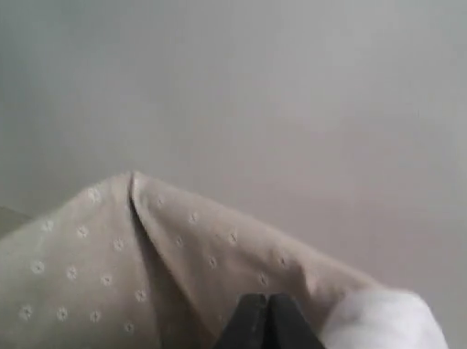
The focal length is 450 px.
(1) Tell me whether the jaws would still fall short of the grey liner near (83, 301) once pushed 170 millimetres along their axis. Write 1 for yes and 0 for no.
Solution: 1
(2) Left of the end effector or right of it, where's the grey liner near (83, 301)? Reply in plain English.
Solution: From the hand's current position, the grey liner near (83, 301) is to the left.
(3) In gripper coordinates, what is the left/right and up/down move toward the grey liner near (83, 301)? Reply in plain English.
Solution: The in-plane displacement from the gripper axis to the grey liner near (83, 301) amounts to 154 millimetres left and 143 millimetres down.
